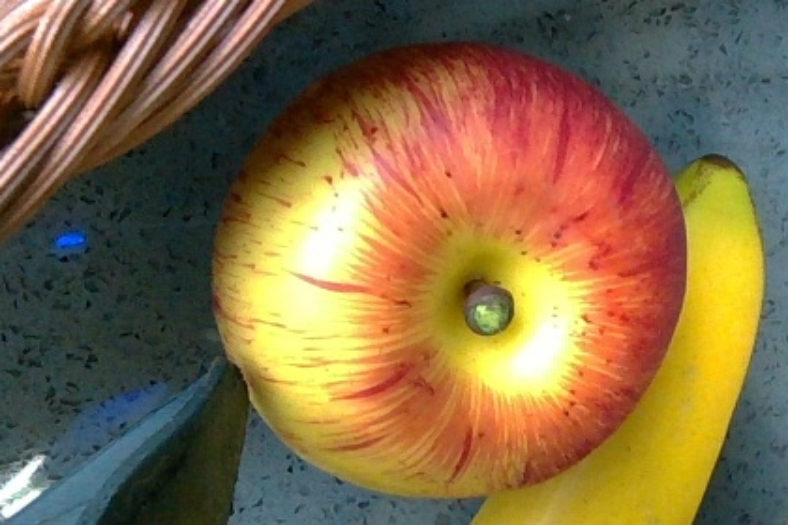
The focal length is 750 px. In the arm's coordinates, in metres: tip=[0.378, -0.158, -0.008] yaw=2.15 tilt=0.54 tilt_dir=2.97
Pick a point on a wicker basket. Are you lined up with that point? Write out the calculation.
Wicker basket: pixel (17, 51)
Going straight down, the gripper lands at: (528, 378)
Offset right in the picture: about -0.060 m
Offset up in the picture: about 0.042 m
Picture right, in the arm's axes = (cos(yaw), sin(yaw)) = (cos(2.15), sin(2.15)) = (-0.547, 0.837)
Picture up, in the arm's axes = (-sin(yaw), cos(yaw)) = (-0.837, -0.547)
Move = offset right * picture right + offset up * picture up = -0.060 * (-0.547, 0.837) + 0.042 * (-0.837, -0.547) = (-0.002, -0.073) m
Goal = tip + move = (0.378, -0.158) + (-0.002, -0.073) = (0.376, -0.231) m
Distance to move = sqrt((-0.002)^2 + (-0.073)^2) = 0.073 m
Lined up (within 0.02 m)? 0.073 >= 0.02, so no
